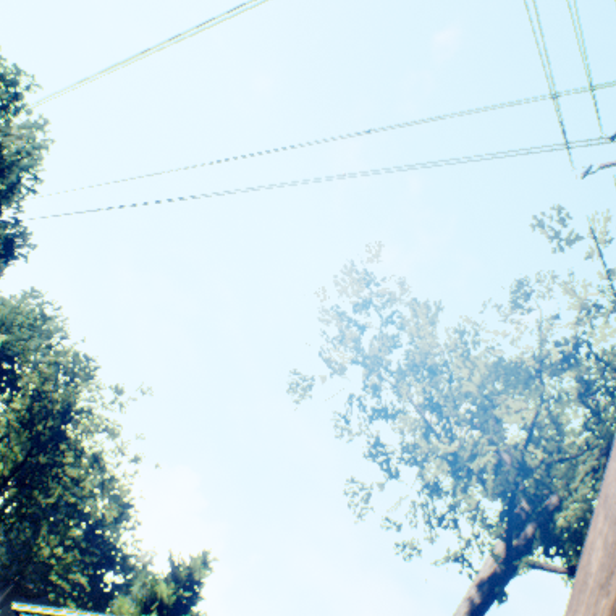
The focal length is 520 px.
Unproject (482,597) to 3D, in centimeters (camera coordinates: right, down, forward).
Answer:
(356, 574, 1082)

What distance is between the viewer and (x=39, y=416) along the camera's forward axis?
57228 mm

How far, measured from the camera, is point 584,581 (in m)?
1.64

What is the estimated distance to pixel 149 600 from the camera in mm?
63547

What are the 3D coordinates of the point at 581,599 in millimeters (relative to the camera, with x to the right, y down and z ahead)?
(827, 862, 1600)

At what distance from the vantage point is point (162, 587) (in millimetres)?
64109

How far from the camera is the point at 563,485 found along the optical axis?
36.3ft

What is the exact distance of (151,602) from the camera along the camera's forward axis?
6369 cm

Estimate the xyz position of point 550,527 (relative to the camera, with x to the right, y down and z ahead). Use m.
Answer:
(4.84, 4.27, 10.43)

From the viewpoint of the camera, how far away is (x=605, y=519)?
1790 mm

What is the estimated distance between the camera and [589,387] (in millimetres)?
14403

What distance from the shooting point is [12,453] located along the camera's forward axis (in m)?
73.0
